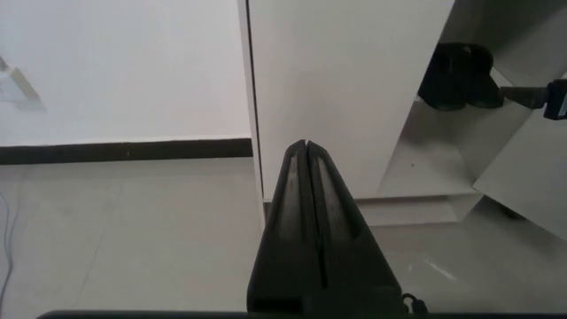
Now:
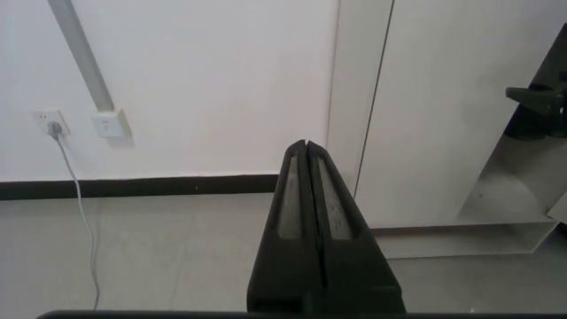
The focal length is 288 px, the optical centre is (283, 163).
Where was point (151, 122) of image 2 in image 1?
[56, 84]
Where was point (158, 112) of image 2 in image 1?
[59, 73]
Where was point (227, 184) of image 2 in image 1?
[155, 151]
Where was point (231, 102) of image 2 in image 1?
[139, 60]
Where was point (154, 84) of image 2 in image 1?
[45, 39]
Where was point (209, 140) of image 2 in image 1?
[125, 103]
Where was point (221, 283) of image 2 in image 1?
[137, 254]
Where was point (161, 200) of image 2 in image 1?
[88, 167]
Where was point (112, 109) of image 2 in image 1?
[4, 68]
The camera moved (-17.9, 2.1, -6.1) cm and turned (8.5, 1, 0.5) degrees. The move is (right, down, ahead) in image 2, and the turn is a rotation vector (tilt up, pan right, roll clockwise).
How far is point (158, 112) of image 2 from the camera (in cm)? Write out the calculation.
Match in image 1: (59, 73)
Lens distortion: small
Without the rotation = (59, 73) rotated by (-8.5, -1, -0.5) degrees = (58, 119)
Parallax in x = 58 - 158 = -100 px
Pixels from centre = 58 - 283 = -225 px
Depth = (focal length * move right - pixels from centre * move ahead) / parallax = (288 * (-17.9) - (-225) * (-6.1)) / (-100) = (-5155.2 - 1372.5) / (-100) = -6527.7 / (-100) = 65.3 cm
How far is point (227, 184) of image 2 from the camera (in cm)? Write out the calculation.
Match in image 1: (155, 151)
Lens distortion: small
Without the rotation = (155, 151) rotated by (-8.5, -1, -0.5) degrees = (148, 195)
Parallax in x = 148 - 227 = -79 px
Pixels from centre = 148 - 283 = -135 px
Depth = (focal length * move right - pixels from centre * move ahead) / parallax = (288 * (-17.9) - (-135) * (-6.1)) / (-79) = (-5155.2 - 823.5) / (-79) = -5978.7 / (-79) = 75.7 cm
